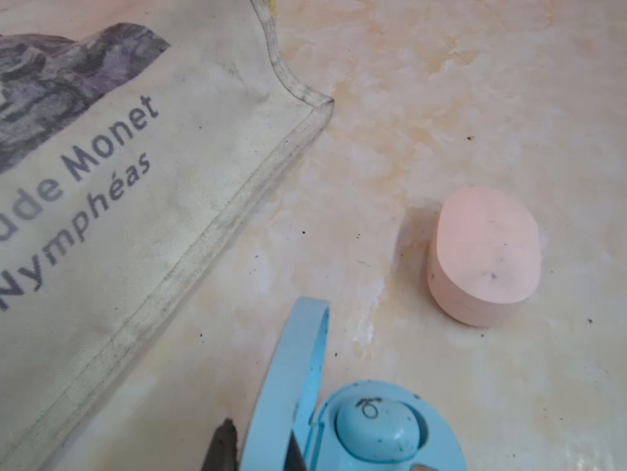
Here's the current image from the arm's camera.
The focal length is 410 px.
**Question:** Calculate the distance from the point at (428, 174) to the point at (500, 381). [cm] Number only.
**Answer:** 10.9

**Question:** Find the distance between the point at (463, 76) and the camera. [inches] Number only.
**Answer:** 12.0

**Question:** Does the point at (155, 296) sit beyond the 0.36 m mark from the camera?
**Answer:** No.

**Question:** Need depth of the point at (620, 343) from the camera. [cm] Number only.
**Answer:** 19.3

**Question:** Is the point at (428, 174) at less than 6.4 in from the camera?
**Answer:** No.

